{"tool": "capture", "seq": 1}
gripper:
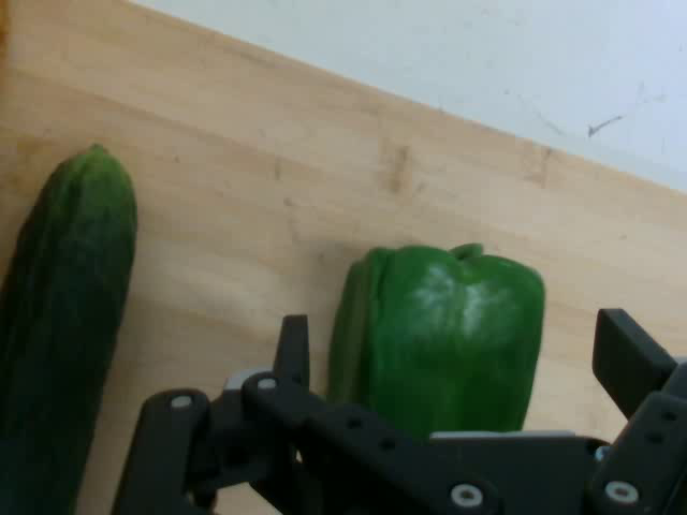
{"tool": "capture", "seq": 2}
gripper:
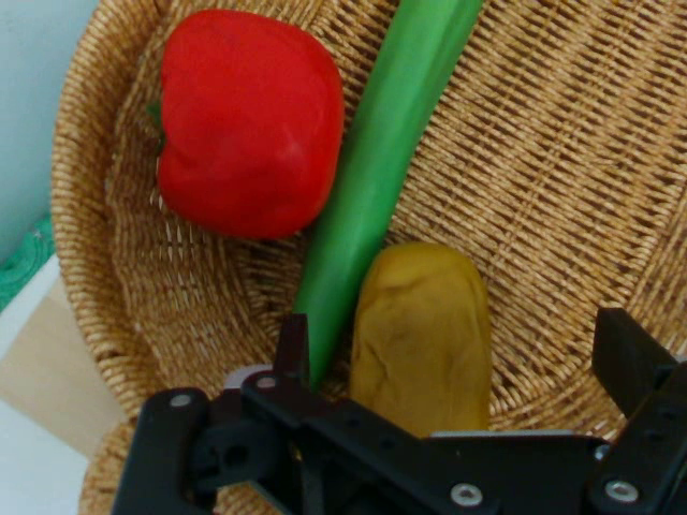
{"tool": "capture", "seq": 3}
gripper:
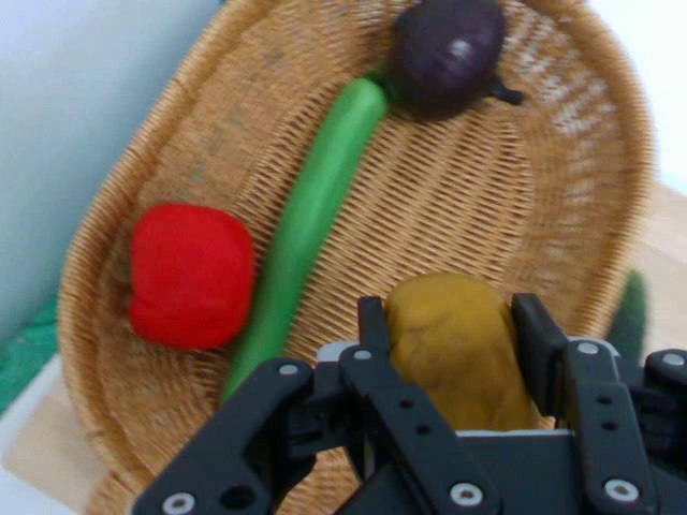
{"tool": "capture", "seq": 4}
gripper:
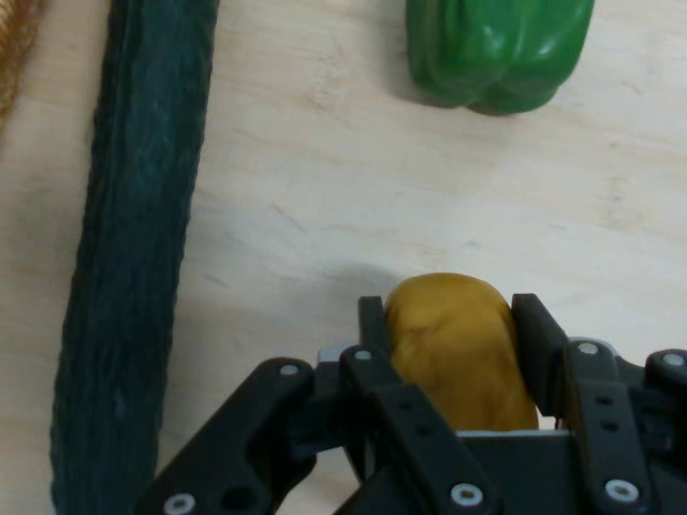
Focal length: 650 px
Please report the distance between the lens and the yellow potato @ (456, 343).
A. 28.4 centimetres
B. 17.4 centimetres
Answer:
B. 17.4 centimetres
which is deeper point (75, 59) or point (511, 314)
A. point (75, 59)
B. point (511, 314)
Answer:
A. point (75, 59)
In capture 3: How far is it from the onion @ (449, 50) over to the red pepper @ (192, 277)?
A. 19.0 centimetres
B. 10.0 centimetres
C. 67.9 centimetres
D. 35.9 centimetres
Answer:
A. 19.0 centimetres
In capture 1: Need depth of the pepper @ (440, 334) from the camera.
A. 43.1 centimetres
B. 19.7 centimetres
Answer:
B. 19.7 centimetres
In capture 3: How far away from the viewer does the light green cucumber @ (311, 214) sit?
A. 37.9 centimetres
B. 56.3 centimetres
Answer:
A. 37.9 centimetres
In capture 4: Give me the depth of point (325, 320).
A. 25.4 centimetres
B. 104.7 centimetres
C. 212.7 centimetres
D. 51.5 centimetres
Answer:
A. 25.4 centimetres
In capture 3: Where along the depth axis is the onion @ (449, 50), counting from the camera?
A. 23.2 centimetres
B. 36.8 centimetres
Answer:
B. 36.8 centimetres
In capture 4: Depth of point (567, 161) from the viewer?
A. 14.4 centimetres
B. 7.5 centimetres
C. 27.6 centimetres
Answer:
C. 27.6 centimetres
